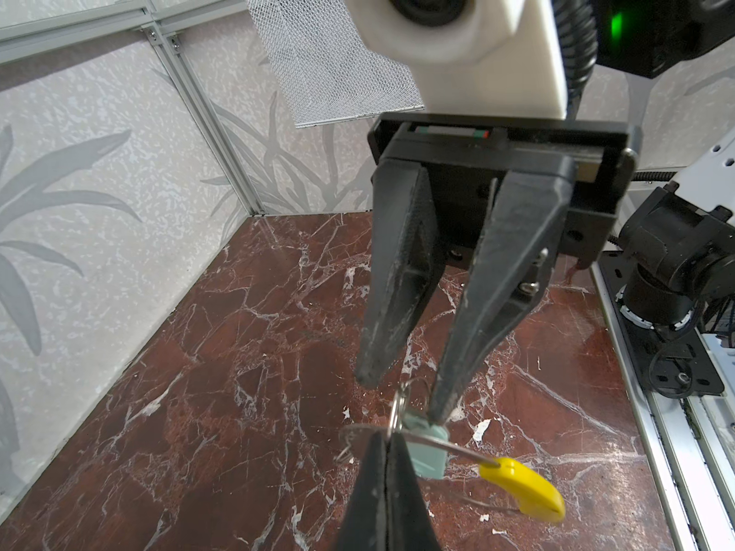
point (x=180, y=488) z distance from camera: 37.5 centimetres
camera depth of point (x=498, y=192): 10.5 centimetres
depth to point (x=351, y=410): 38.3 centimetres
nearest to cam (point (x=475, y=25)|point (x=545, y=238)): point (x=475, y=25)
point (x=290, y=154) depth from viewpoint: 72.2 centimetres
